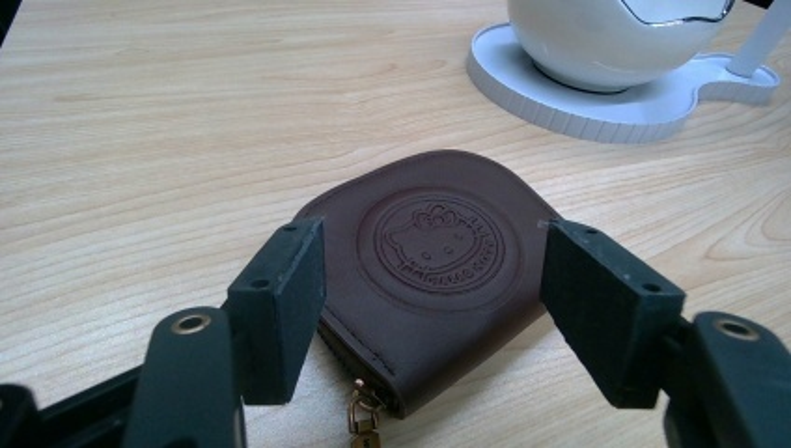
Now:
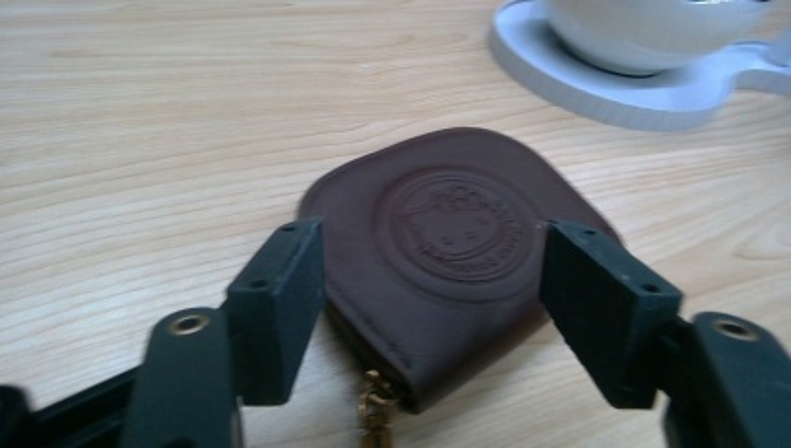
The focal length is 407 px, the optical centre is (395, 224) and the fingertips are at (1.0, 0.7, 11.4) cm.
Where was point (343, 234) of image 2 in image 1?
[331, 253]
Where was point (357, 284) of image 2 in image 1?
[343, 300]
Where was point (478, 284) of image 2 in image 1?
[455, 295]
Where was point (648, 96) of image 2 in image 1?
[619, 110]
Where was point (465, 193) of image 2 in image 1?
[443, 211]
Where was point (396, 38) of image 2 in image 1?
[379, 67]
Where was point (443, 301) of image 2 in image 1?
[422, 312]
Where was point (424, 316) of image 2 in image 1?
[405, 326]
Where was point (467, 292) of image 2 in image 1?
[445, 302]
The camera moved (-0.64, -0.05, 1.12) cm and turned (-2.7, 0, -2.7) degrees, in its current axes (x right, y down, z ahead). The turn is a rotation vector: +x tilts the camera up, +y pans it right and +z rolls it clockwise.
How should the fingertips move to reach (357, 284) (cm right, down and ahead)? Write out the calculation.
In image 1: (343, 300)
Lens distortion: small
Corrected for the turn = (343, 300) rotated by (2.7, 0, 2.7) degrees = (340, 278)
Shift in x = 340 - 357 = -17 px
Pixels from centre = 340 - 395 = -55 px
Depth = (focal length × move right - pixels from centre × move ahead) / shift = (407 × (-0.64) - (-55) × 1.12) / (-17) = (-260.48 - (-61.6)) / (-17) = -198.88 / (-17) = 11.7 cm
Right of the camera = (x - centre x) × depth / focal length = (357 - 395) × 11.7 / 407 = -1.1 cm
Down from the camera = (y - centre y) × depth / focal length = (284 - 224) × 11.7 / 407 = 1.7 cm
Offset = (right, down, depth) - fingertips = (-1.1, 1.7, 11.7) - (1.0, 0.7, 11.4) = (-2.1, 1.0, 0.3) cm
Between the fingers? maybe
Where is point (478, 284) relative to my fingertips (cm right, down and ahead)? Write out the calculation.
In image 1: (455, 295)
Lens distortion: small
Corrected for the turn = (455, 295) rotated by (2.7, 0, 2.7) degrees = (452, 278)
Shift in x = 452 - 478 = -26 px
Pixels from centre = 452 - 395 = 57 px
Depth = (focal length × move right - pixels from centre × move ahead) / shift = (407 × (-0.64) - 57 × 1.12) / (-26) = (-260.48 - 63.84) / (-26) = -324.32 / (-26) = 12.5 cm
Right of the camera = (x - centre x) × depth / focal length = (478 - 395) × 12.5 / 407 = 2.5 cm
Down from the camera = (y - centre y) × depth / focal length = (284 - 224) × 12.5 / 407 = 1.8 cm
Offset = (right, down, depth) - fingertips = (2.5, 1.8, 12.5) - (1.0, 0.7, 11.4) = (1.5, 1.1, 1.1) cm
Between the fingers? maybe
